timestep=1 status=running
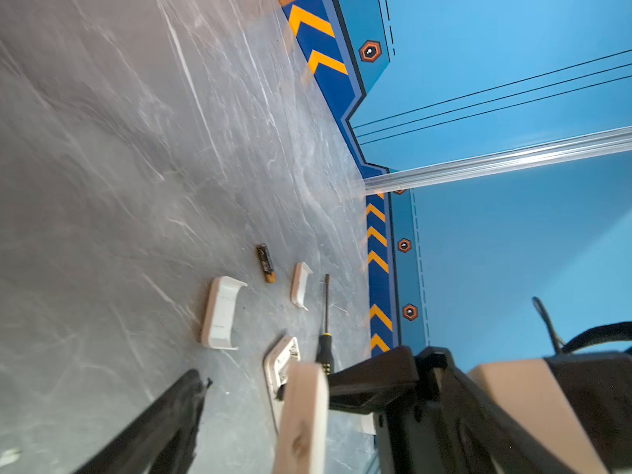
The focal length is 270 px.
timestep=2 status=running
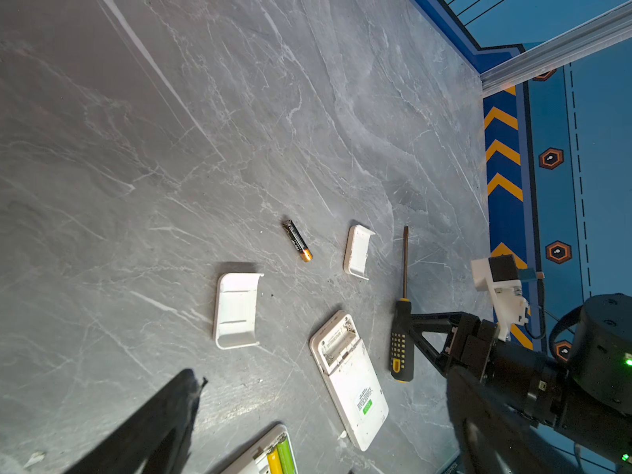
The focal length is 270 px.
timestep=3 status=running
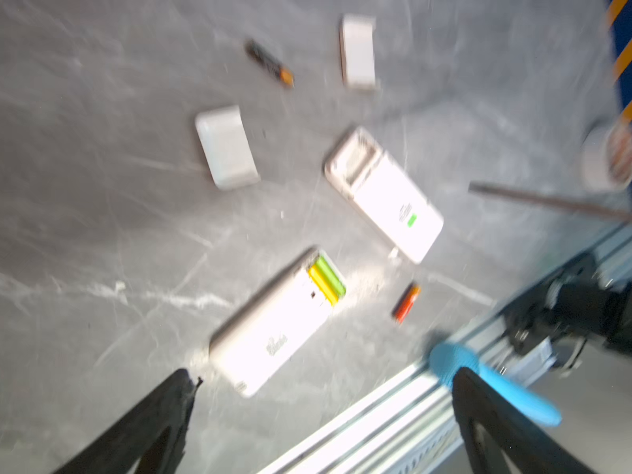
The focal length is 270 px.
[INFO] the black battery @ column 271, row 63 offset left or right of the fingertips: left 4.1 cm
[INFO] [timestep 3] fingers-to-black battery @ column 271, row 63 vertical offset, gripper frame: up 10.6 cm
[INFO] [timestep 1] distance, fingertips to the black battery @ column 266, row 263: 21.3 cm
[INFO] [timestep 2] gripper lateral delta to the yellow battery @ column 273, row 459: left 3.9 cm
